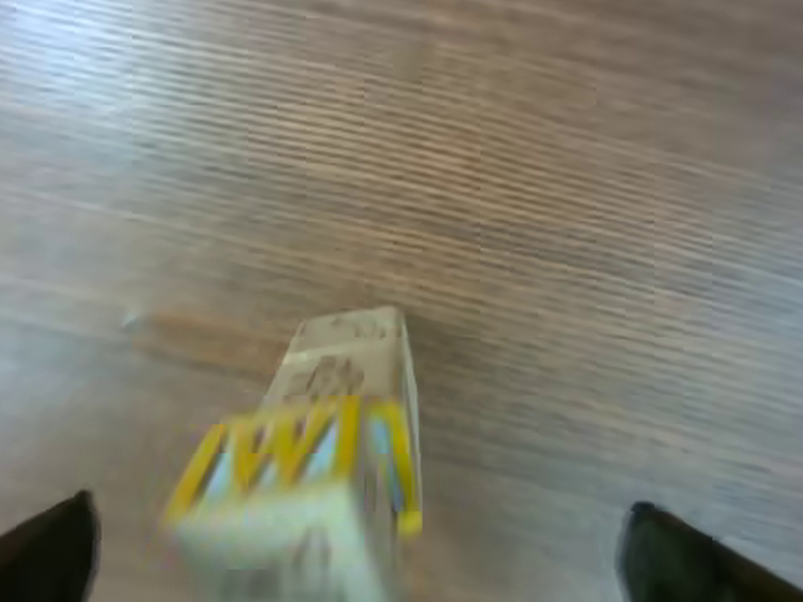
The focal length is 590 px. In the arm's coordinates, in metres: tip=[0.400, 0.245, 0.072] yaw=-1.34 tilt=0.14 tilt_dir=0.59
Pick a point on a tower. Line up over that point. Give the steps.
Tower: at (312, 457)
Where the gripper would land: (357, 529)
Error right in the image: about -0.007 m
Error up in the image: about 0.012 m
Image right, in the arm's axes = (cos(yaw), sin(yaw)) = (cos(-1.34), sin(-1.34)) = (0.229, -0.973)
Image up, in the arm's axes = (-sin(yaw), cos(yaw)) = (0.973, 0.229)
Move = error right * image right + error up * image up = -0.007 * (0.229, -0.973) + 0.012 * (0.973, 0.229) = (0.010, 0.010) m
New position = tip + move = (0.400, 0.245) + (0.010, 0.010) = (0.410, 0.255) m
Length of the move = sqrt(0.010^2 + 0.010^2) = 0.014 m
Lined up before the move (within 0.02 m)? 0.014 < 0.02, so yes
